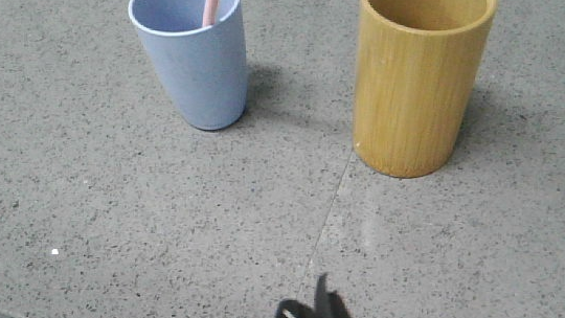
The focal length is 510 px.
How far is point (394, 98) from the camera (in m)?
0.335
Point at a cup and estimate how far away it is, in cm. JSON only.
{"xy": [191, 50], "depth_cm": 35.0}
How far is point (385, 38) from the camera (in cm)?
30.4
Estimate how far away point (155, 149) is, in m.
0.427
